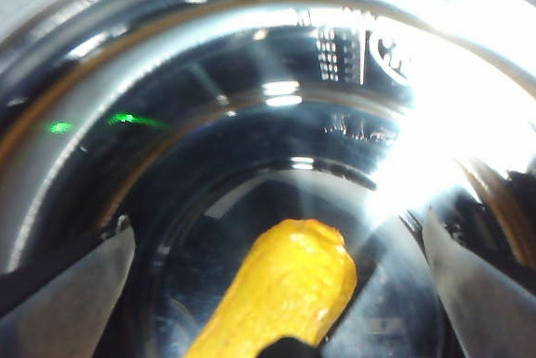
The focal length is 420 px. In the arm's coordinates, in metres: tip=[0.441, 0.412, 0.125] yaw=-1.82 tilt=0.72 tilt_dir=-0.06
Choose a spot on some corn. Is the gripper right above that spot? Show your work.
Corn: pixel (284, 293)
Going straight down, the gripper lands at: (286, 233)
Offset right in the picture ≈ -0.001 m
Offset up in the picture ≈ -0.020 m
Picture right, in the arm's axes = (cos(yaw), sin(yaw)) = (cos(-1.82), sin(-1.82)) = (-0.247, -0.969)
Picture up, in the arm's axes = (-sin(yaw), cos(yaw)) = (0.969, -0.247)
Move = offset right * picture right + offset up * picture up = -0.001 * (-0.247, -0.969) + (-0.020) * (0.969, -0.247) = (-0.019, 0.006) m
Target = tip + move = (0.441, 0.412) + (-0.019, 0.006) = (0.422, 0.418) m
Distance to move = sqrt((-0.019)^2 + 0.006^2) = 0.01992 m
Lined up (within 0.02 m)? 0.01992 < 0.02, so yes
